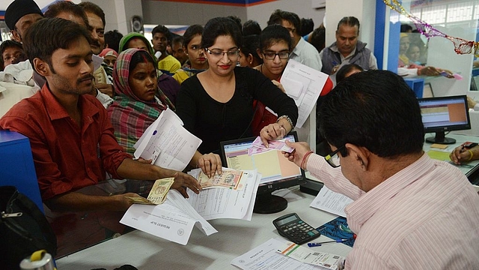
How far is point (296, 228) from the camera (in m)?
1.284
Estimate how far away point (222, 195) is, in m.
1.285
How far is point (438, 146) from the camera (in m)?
2.494
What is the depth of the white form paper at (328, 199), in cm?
149.1
